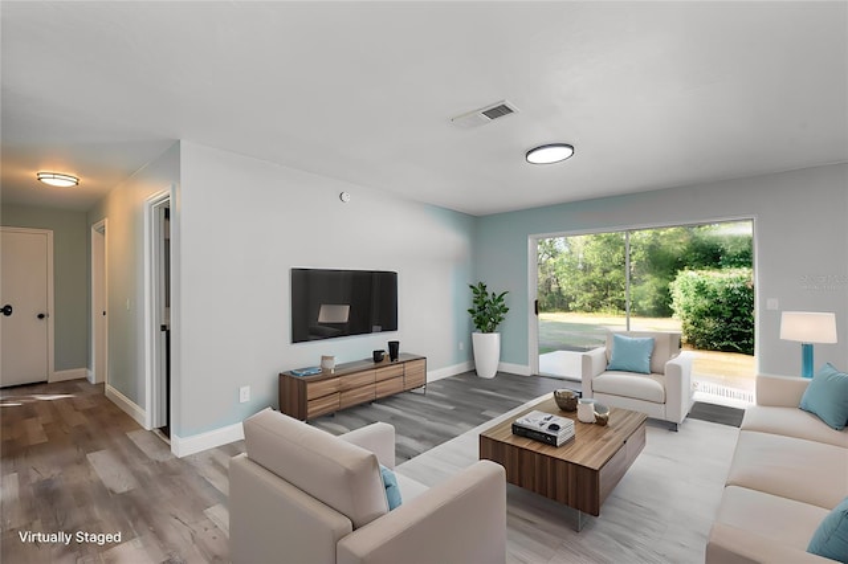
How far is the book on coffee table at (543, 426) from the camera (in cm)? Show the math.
Opposite edges: (515, 420), (574, 436)
Physical span ≈ 38.2 cm
Apparent span = √((574 − 515)² + (436 − 420)²) = 61 px
Focal length ≈ 380 px
Depth = focal length × physical span / apparent span = 380 × 38.2 / 61 = 238.0 cm
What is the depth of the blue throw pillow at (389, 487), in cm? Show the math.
Opposite edges: (382, 464), (393, 510)
Physical span ≈ 17.4 cm
Apparent span = √((393 − 382)² + (510 − 464)²) = 47 px
Depth = focal length × physical span / apparent span = 380 × 17.4 / 47 = 140.7 cm
